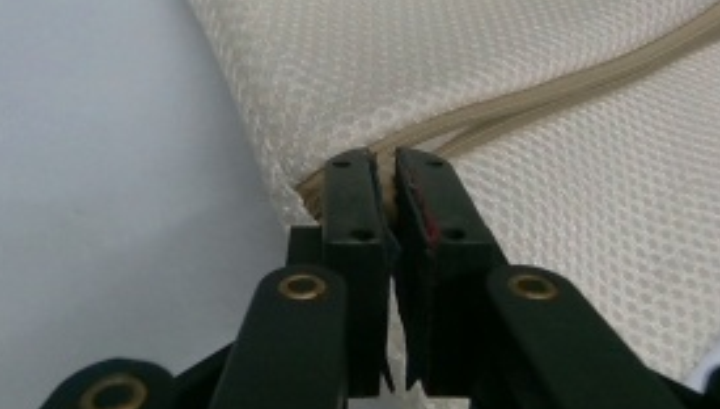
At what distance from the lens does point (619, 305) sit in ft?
0.513

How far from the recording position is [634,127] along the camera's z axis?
18.7 centimetres

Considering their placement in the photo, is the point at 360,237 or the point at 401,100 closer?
the point at 360,237

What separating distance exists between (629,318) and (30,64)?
17.6 centimetres

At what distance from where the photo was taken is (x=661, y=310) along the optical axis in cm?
16.1

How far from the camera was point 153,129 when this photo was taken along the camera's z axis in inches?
6.03

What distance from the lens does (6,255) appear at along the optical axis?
0.133 m

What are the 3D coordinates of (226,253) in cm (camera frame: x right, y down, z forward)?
(-3.5, 1.2, 14.7)

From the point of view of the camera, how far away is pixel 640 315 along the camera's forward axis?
6.18 inches

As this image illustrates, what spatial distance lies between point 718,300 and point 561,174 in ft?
0.184

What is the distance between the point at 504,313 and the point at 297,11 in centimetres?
13.2

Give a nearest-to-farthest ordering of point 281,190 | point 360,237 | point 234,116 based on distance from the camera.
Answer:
point 360,237 → point 281,190 → point 234,116

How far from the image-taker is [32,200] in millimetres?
139

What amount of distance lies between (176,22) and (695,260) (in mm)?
170

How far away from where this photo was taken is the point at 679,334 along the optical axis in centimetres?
15.7

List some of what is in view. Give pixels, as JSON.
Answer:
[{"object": "zipper band", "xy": [613, 66]}]

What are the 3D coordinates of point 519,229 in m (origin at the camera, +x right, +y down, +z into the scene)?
(0.043, 0.006, 0.157)
